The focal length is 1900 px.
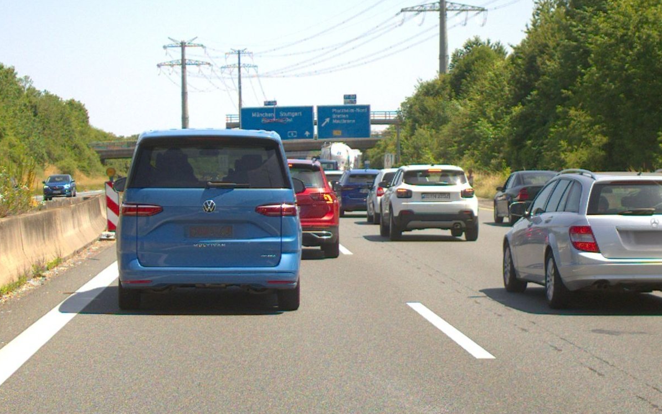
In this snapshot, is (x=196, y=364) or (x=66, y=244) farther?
(x=66, y=244)

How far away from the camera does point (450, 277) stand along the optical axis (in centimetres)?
2596

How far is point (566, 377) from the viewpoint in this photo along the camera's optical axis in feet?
44.6

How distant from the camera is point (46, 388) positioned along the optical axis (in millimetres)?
12758

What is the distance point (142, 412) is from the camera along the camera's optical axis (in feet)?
37.9

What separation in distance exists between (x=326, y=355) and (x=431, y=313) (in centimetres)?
437

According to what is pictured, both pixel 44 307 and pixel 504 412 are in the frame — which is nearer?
pixel 504 412

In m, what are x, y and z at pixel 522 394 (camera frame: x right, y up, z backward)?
(1.25, -1.22, -12.50)

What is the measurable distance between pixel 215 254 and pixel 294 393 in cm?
630

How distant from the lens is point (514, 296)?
22.0 meters

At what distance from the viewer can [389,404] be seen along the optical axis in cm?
1186

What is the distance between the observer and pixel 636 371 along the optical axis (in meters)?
14.2

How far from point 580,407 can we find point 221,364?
3.43m

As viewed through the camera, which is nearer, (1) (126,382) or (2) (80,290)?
(1) (126,382)

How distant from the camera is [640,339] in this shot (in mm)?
16660

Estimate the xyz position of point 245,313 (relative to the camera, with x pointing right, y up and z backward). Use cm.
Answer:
(-87, -108, -1927)

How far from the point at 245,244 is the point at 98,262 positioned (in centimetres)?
1054

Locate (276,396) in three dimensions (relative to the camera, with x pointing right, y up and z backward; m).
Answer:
(-0.36, -1.23, -12.43)

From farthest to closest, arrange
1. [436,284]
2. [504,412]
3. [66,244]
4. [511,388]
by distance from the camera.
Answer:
[66,244], [436,284], [511,388], [504,412]

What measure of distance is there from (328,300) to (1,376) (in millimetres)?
7933

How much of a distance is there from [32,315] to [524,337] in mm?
5100

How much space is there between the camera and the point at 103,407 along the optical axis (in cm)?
1184

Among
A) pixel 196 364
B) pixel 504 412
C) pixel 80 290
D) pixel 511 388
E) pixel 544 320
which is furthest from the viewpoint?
pixel 80 290
